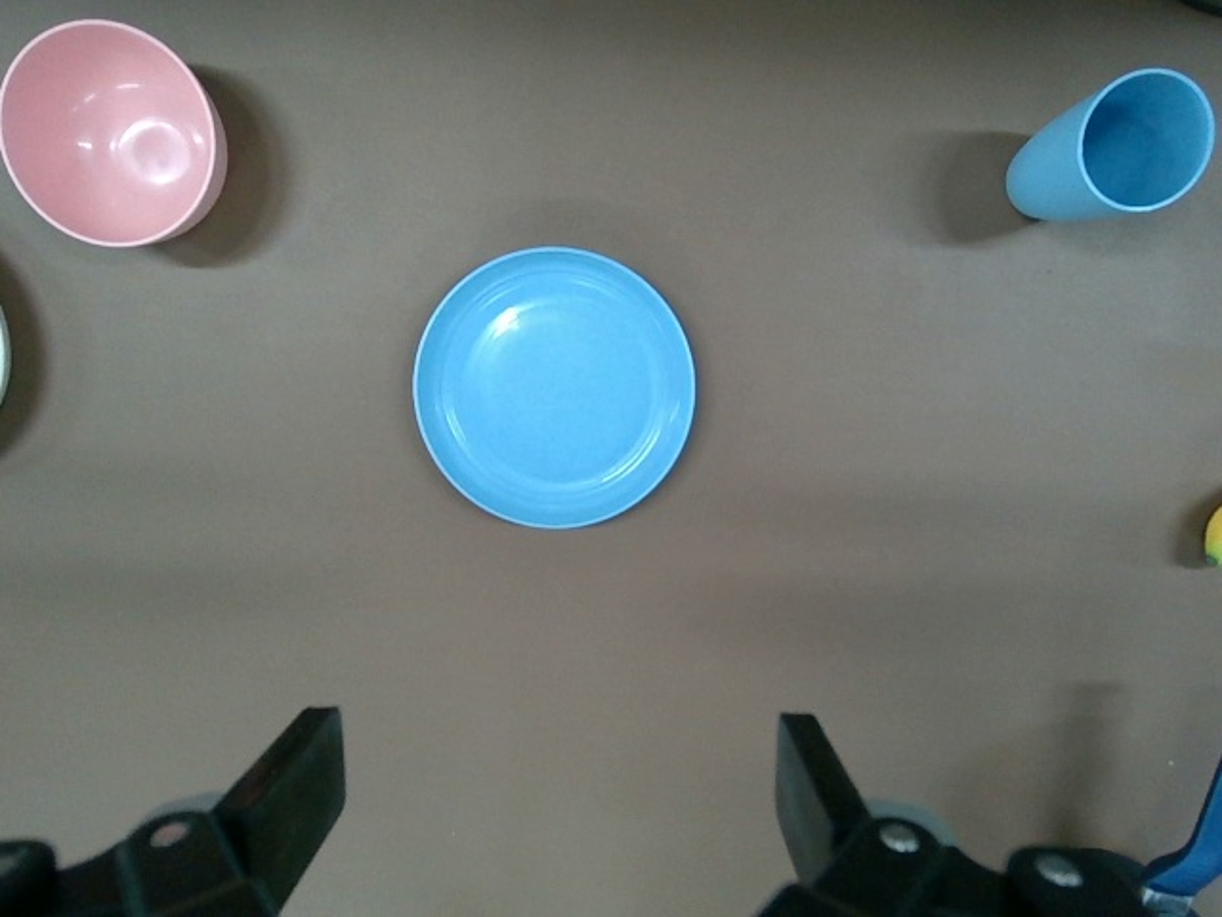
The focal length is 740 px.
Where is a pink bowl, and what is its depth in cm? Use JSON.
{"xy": [107, 130], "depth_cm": 50.4}
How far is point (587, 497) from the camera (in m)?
0.545
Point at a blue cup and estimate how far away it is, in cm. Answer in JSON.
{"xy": [1114, 148], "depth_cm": 48.7}
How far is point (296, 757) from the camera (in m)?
0.128
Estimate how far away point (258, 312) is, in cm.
53.7
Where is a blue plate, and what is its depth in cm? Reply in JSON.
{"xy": [554, 388], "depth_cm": 53.9}
